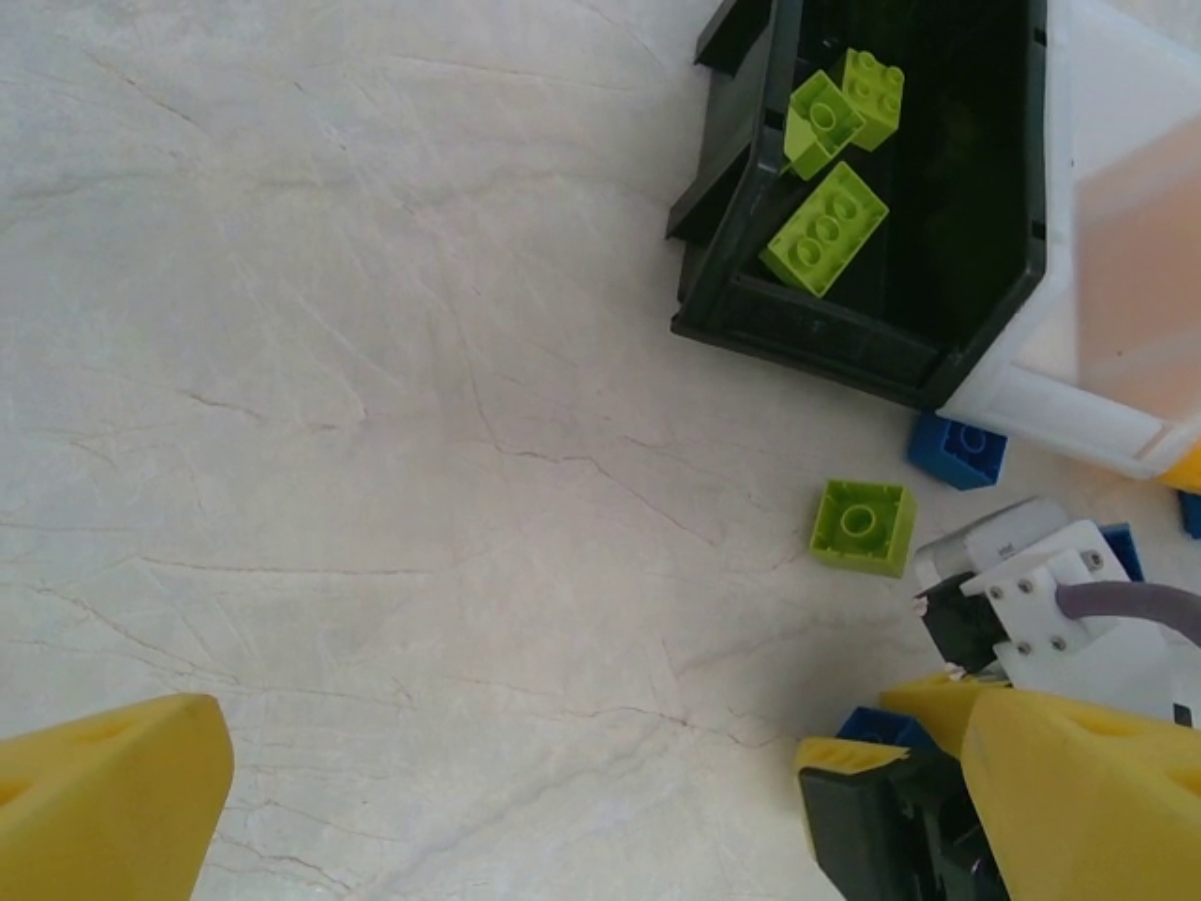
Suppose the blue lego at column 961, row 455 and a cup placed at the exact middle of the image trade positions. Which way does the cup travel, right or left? Right.
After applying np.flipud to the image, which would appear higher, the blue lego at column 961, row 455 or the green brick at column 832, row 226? The blue lego.
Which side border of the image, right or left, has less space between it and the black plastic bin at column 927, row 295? Right.
